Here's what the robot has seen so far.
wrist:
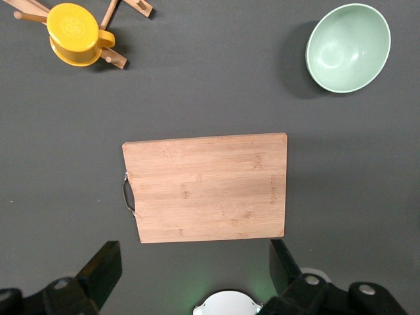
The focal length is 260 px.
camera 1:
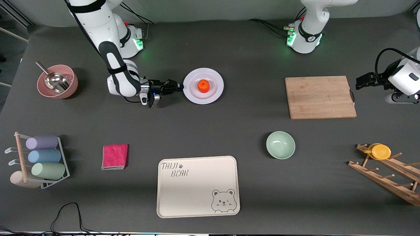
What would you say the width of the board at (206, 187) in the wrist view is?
around 323 mm
